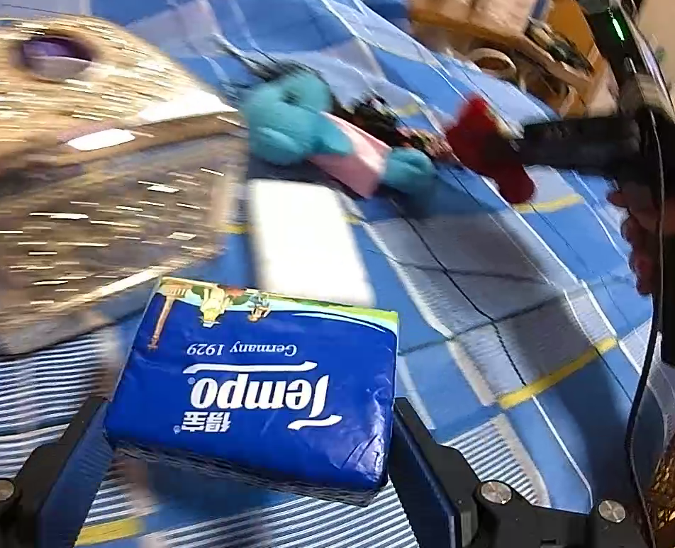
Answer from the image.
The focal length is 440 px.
Q: distance between the sock seen at (491, 144) and the blue Tempo tissue pack seen at (257, 400)? 11.0 inches
How far from the camera would you say the surface at (213, 17) is? 20.3 inches
For the blue Tempo tissue pack seen at (257, 400) and the sock seen at (491, 144), whose distance to the camera is larger? the sock
Tell me the distance between the camera and the plush seen at (321, 130). 11.6 inches
For this image, determine the depth of the surface at (64, 148). 4.5 inches
The surface at (456, 154) and the surface at (371, 529): which of them is farther from the lens? the surface at (456, 154)
What's the z-distance of the surface at (148, 95) from the camera? 5.7 inches
State how much farther from the camera the surface at (150, 518) is than the surface at (349, 412). 1.3 inches
